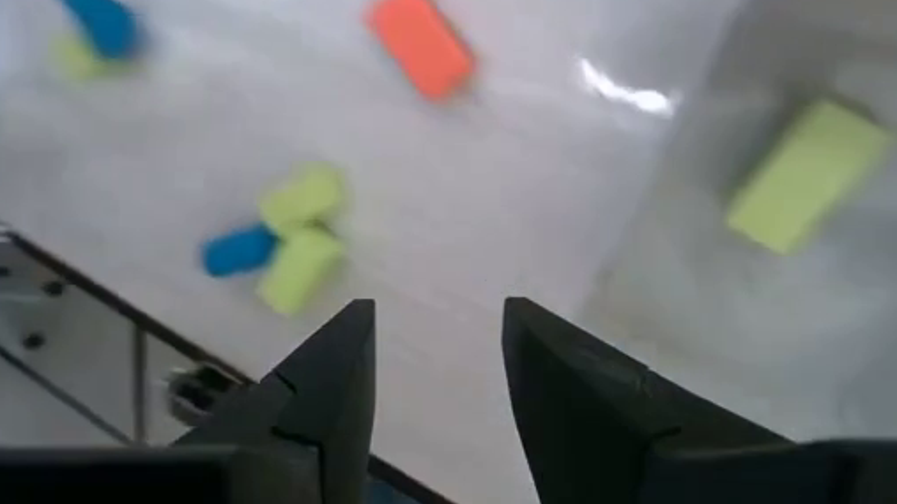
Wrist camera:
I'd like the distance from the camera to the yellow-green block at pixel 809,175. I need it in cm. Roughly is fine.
about 23cm

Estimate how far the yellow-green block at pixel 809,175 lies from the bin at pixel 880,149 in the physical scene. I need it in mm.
about 24mm

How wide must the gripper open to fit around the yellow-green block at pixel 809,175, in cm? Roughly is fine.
about 3cm

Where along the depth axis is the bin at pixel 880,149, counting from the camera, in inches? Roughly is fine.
about 9in

